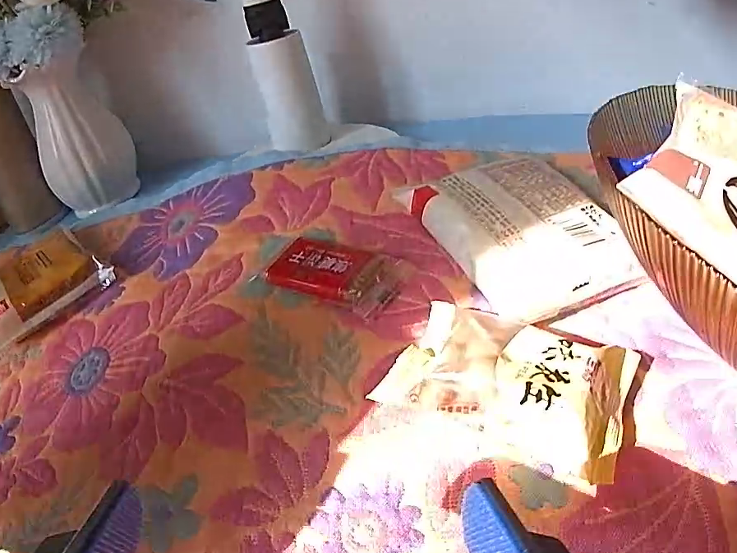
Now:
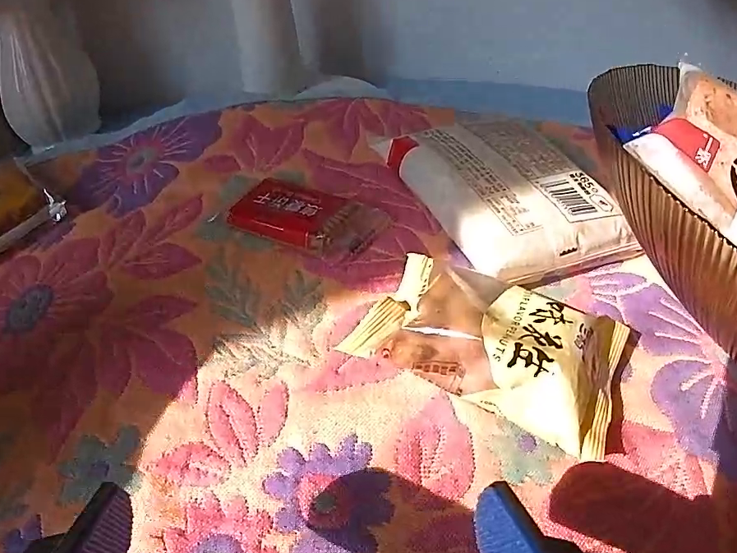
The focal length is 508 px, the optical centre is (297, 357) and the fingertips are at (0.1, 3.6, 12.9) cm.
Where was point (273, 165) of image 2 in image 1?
[305, 223]
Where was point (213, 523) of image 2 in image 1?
out of view
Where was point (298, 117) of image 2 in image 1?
[325, 173]
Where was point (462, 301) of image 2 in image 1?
[479, 346]
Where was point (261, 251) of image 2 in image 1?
[299, 308]
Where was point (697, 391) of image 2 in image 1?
[708, 408]
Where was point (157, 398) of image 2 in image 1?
[211, 448]
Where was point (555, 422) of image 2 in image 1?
[568, 451]
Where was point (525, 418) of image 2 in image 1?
[541, 449]
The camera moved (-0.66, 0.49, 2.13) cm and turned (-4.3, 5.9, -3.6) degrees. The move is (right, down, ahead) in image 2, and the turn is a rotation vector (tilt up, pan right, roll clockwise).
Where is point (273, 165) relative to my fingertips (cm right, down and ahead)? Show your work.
In image 1: (305, 223)
Lens distortion: too large to triangulate
Depth: about 28.5 cm
Right of the camera: about -1.4 cm
Down from the camera: about -11.3 cm
Offset = (right, down, depth) - fingertips = (-1.4, -11.3, 28.5) - (0.1, 3.6, 12.9) = (-1.5, -14.9, 15.6) cm
Between the fingers? no
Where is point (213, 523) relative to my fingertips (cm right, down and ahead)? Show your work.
In image 1: out of view, so can't triangulate
Depth: about 15.4 cm
Right of the camera: about -2.7 cm
Down from the camera: about 5.3 cm
Offset = (right, down, depth) - fingertips = (-2.7, 5.3, 15.4) - (0.1, 3.6, 12.9) = (-2.8, 1.7, 2.5) cm
Between the fingers? no
